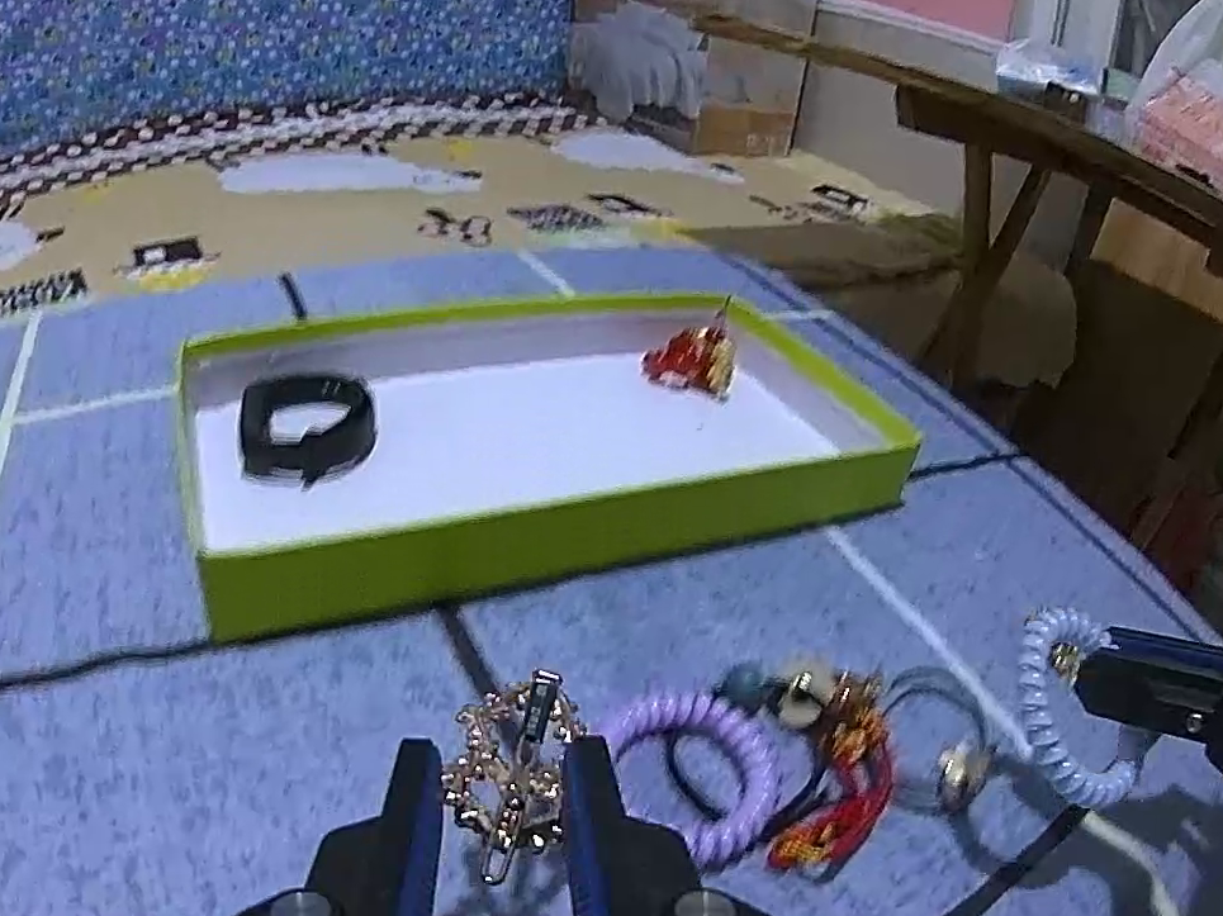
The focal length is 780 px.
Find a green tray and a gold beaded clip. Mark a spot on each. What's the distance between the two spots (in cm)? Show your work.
Green tray: at (549, 564), depth ≈ 24.8 cm
Gold beaded clip: at (511, 786), depth ≈ 12.9 cm
Gap in the image plane ≈ 4.0 cm
Depth gap = 24.8 - 12.9 = 11.9 cm
Distance = sqrt(gap in the image plane^2 + depth gap^2) = sqrt(4.0^2 + 11.9^2) = 12.6 cm
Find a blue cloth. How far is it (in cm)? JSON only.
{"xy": [105, 830], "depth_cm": 16.9}
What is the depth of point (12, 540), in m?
0.248
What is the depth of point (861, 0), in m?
1.115
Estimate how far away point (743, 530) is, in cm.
27.4
